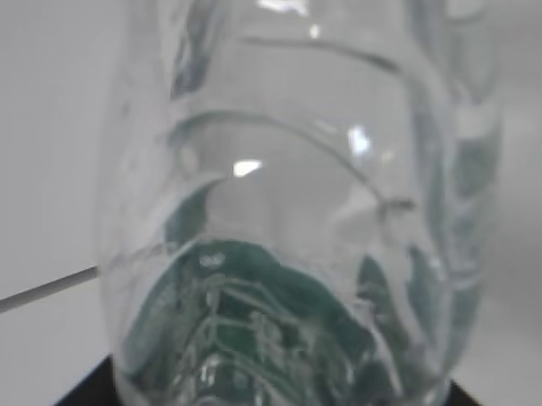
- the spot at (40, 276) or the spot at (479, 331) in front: spot at (479, 331)
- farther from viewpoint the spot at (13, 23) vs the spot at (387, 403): spot at (13, 23)
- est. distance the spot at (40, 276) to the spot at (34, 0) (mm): 172
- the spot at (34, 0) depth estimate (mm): 350
